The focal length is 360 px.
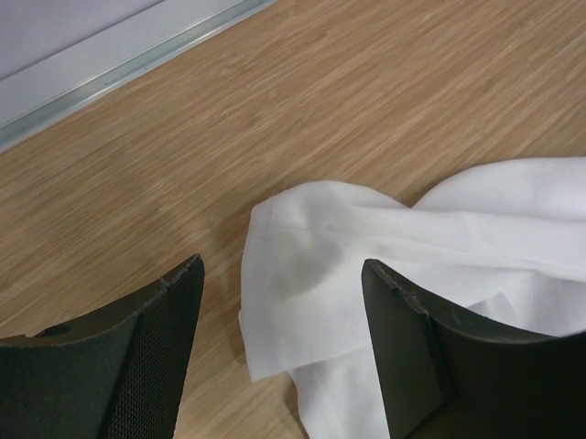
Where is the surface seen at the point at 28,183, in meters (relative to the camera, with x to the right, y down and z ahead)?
(-0.128, -0.018, 0.172)

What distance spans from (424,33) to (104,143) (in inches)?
8.41

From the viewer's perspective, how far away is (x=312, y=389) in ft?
0.62

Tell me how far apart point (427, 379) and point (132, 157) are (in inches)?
6.64

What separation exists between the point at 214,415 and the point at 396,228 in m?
0.14

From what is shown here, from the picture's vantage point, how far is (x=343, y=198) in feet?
0.64

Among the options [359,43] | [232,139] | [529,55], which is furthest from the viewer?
[529,55]

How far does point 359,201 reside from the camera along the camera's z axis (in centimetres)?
19.9

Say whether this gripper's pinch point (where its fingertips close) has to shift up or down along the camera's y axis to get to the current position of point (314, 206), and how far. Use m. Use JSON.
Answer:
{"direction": "up", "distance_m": 0.026}

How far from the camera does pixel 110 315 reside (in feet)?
0.29

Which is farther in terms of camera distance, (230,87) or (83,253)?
(230,87)

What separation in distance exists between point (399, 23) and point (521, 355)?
24.3 centimetres

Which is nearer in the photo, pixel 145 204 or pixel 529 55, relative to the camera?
pixel 145 204

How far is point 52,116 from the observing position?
177 mm

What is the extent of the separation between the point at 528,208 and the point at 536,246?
0.084 ft

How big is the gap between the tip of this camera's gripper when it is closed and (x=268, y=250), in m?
0.04

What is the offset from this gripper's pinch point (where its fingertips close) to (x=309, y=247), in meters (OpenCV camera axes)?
(0.012, -0.005, 0.041)

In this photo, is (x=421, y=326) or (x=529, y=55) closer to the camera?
(x=421, y=326)

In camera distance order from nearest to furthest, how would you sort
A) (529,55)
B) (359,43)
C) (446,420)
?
(446,420), (359,43), (529,55)

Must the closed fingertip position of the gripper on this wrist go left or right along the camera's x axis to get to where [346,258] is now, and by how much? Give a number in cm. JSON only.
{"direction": "right", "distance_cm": 3.1}

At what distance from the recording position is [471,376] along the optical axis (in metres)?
0.06

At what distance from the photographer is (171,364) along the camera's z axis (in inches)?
4.23

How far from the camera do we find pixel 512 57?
262mm

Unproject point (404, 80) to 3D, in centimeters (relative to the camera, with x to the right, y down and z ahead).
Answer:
(7.2, -9.2, 23.4)

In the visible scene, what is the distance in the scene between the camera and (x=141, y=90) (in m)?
0.19

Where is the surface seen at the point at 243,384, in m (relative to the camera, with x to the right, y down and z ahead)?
(-0.027, 0.087, 0.191)

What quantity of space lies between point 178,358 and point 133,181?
0.11 meters
